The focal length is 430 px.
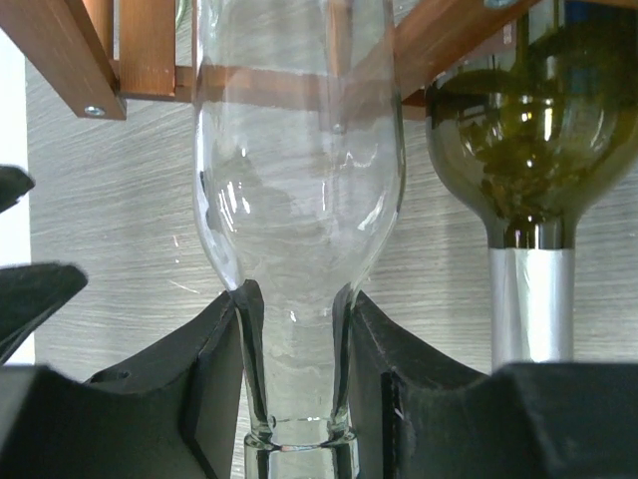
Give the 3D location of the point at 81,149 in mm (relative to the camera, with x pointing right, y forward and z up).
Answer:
(-251, 443, 95)

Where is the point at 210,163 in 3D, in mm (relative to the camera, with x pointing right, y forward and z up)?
(-30, 118, 21)

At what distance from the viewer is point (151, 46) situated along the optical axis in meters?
0.157

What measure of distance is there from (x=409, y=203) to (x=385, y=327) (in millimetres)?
177

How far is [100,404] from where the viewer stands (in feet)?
0.139

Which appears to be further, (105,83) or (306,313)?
(105,83)

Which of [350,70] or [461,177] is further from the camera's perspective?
[461,177]

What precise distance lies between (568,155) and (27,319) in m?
0.199

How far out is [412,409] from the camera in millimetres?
54

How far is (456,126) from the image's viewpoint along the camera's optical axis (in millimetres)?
160

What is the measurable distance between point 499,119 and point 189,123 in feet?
0.924

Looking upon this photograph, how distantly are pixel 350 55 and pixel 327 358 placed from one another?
85 mm

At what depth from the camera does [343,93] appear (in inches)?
4.62

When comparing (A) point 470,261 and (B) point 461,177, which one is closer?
(B) point 461,177

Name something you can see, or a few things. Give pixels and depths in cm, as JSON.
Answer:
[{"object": "wine rack", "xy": [54, 45], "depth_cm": 11.8}]

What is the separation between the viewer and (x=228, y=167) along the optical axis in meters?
0.116

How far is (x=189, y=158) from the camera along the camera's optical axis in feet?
1.196

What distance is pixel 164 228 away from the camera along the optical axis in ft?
1.241
